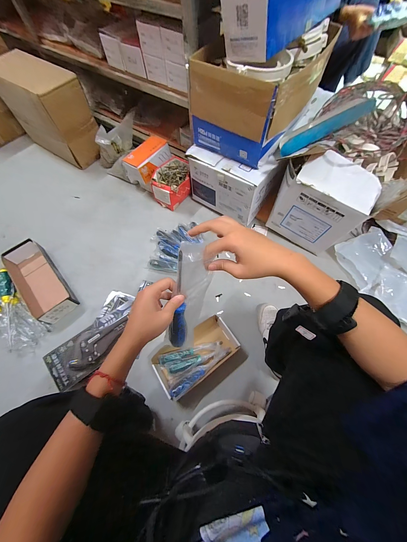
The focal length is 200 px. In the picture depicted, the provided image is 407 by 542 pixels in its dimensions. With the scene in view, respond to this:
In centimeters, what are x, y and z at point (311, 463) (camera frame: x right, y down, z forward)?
(13.9, 25.0, 26.5)

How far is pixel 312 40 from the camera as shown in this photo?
0.601 m

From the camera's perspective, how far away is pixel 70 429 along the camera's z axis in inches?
8.51

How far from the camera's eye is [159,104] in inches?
38.12

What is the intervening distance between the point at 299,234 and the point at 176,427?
76.1cm

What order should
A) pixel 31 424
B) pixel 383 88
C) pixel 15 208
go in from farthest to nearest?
pixel 15 208
pixel 383 88
pixel 31 424

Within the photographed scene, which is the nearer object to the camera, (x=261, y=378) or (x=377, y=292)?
(x=261, y=378)

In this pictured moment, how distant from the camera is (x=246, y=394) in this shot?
61.7 centimetres

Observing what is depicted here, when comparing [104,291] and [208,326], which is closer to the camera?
[208,326]

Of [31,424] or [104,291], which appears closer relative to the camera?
[31,424]

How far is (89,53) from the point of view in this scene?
803 millimetres

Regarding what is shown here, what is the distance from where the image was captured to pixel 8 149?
1.135 m

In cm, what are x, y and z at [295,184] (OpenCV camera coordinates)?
(29.0, -27.2, 64.3)

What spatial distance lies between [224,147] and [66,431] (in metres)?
0.799

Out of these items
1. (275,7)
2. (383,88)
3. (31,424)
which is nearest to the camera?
(31,424)

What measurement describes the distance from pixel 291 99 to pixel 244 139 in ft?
0.489

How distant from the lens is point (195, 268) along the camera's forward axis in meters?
0.298

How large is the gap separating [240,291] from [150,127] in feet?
2.914

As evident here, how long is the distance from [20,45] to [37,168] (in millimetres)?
525

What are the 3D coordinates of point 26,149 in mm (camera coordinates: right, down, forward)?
(-984, -679, 1139)

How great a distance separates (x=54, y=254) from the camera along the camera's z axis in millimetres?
826

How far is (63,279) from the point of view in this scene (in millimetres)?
786

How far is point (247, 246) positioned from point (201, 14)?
30.10 inches
